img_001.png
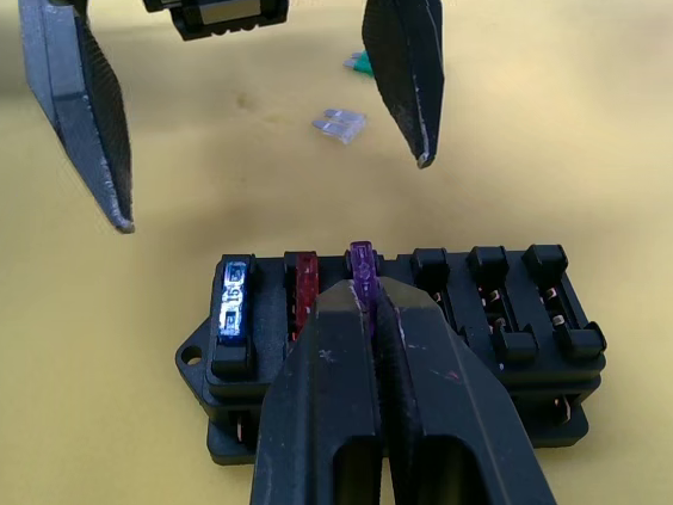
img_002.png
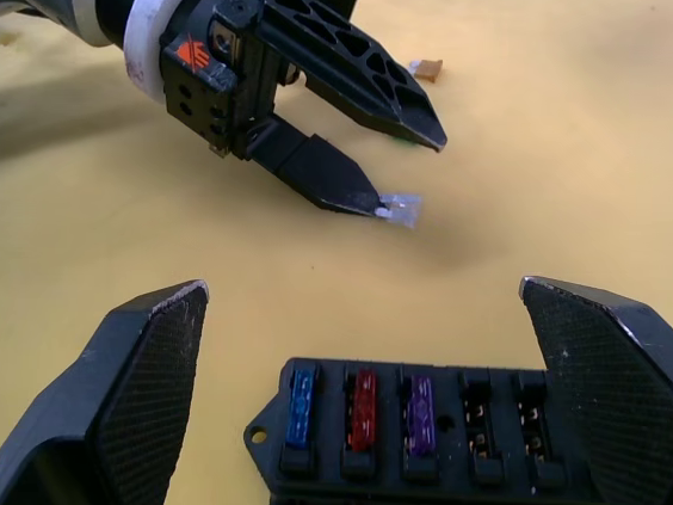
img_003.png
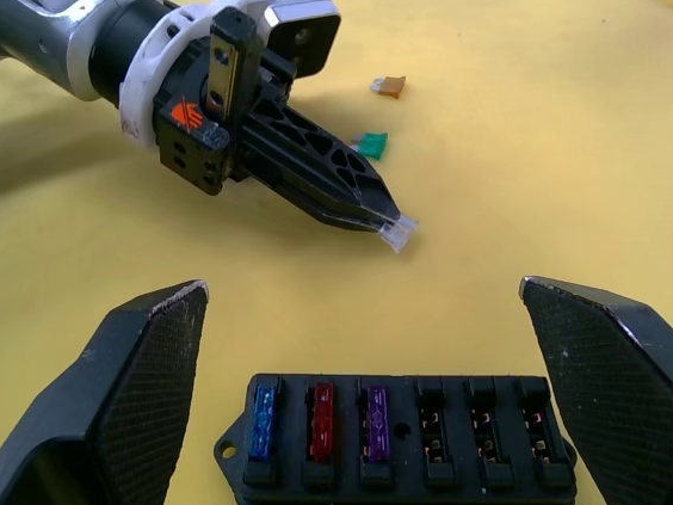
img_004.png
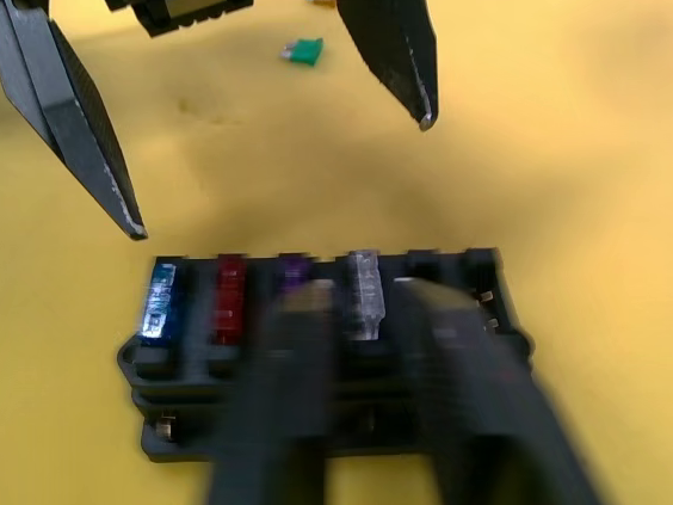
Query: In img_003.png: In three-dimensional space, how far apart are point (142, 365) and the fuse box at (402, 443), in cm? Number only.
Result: 8.3
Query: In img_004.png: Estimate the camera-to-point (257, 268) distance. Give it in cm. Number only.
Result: 11.9
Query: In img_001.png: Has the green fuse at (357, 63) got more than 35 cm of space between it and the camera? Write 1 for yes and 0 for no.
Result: 0
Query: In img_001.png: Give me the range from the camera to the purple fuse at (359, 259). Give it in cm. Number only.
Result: 11.0
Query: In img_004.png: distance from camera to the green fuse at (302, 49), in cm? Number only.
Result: 20.6
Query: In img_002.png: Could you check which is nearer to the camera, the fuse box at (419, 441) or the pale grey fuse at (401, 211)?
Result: fuse box
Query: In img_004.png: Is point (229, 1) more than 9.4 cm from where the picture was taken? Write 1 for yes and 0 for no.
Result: 1
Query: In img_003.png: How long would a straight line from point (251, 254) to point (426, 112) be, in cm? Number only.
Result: 13.5
